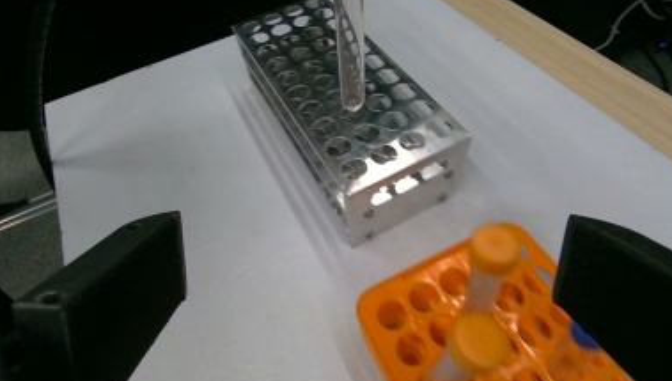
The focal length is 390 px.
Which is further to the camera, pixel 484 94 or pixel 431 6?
pixel 431 6

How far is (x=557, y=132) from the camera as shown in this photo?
0.363 m

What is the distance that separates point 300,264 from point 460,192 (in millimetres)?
150

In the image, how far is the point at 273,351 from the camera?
0.888ft

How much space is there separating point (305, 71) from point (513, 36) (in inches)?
12.03

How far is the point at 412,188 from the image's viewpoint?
28.9cm

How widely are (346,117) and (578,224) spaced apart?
0.226 meters

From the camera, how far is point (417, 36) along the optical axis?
46.8 cm

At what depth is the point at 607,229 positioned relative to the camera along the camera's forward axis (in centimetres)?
8.0

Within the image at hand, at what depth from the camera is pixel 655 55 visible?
1430mm

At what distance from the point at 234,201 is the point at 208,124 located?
110 millimetres

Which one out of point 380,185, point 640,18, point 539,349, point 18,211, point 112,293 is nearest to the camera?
point 112,293

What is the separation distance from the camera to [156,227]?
0.080 meters

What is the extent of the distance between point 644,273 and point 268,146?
1.131 feet

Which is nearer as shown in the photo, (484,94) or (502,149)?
(502,149)

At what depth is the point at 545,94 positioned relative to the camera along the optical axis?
0.393 meters

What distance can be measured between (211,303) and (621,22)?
163.6 cm

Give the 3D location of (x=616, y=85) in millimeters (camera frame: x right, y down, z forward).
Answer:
(304, -113, 422)

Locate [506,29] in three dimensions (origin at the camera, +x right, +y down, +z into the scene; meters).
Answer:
(0.218, -0.207, 0.498)

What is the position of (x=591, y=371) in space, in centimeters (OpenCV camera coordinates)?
(13.6, 9.6, 20.4)

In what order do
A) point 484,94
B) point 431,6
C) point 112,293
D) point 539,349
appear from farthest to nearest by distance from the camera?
point 431,6, point 484,94, point 539,349, point 112,293

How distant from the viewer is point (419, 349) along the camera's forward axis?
0.724 ft

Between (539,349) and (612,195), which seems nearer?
(539,349)
